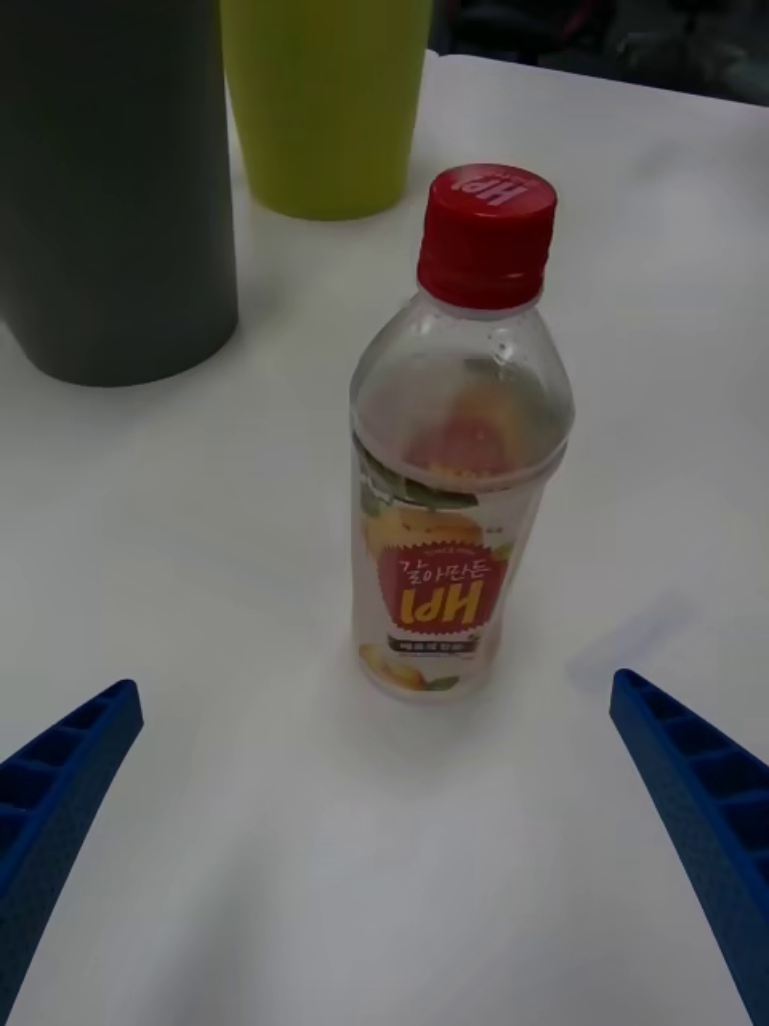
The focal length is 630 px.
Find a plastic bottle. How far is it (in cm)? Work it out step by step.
Pixel: (457, 425)
Edge pixels: (353, 433), (567, 433)
Size in the image = 567 - 353 = 214 px
Physical size ~ 6.1 cm
Depth = focal length * physical size / size in the image = 630 * 6.1 / 214 = 18.0 cm
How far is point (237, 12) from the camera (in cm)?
46.7
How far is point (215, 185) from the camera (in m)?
0.371
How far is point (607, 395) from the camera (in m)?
0.428
